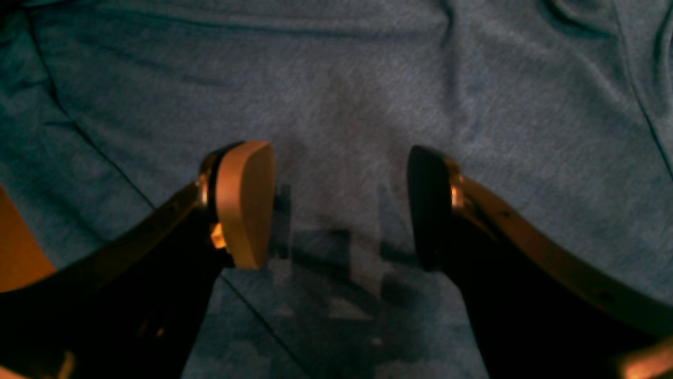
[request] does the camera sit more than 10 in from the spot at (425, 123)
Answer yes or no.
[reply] No.
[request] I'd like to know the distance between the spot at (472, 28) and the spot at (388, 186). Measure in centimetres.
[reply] 10.6 cm
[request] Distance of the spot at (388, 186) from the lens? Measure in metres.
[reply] The spot at (388, 186) sits about 0.176 m away.
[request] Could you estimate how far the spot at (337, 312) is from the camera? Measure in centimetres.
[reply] Maybe 17.6 cm.
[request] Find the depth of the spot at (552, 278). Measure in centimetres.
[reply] 5.4 cm or so.
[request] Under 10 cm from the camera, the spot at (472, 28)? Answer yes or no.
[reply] No.
